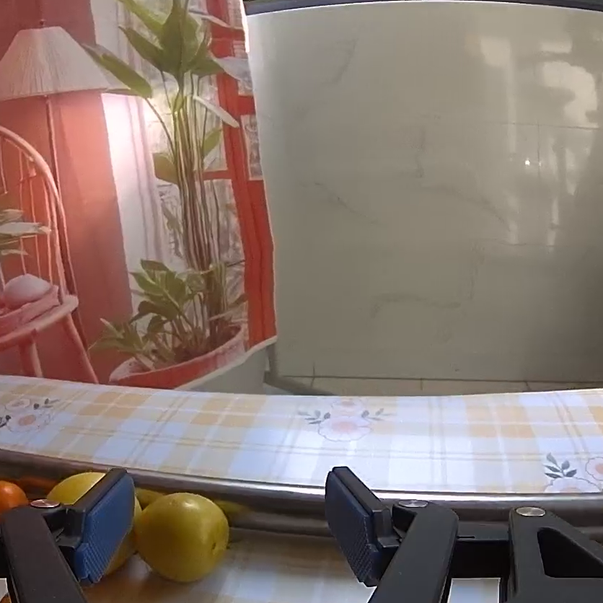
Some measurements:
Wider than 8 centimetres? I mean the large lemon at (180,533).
no
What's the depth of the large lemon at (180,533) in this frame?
about 24.9 centimetres
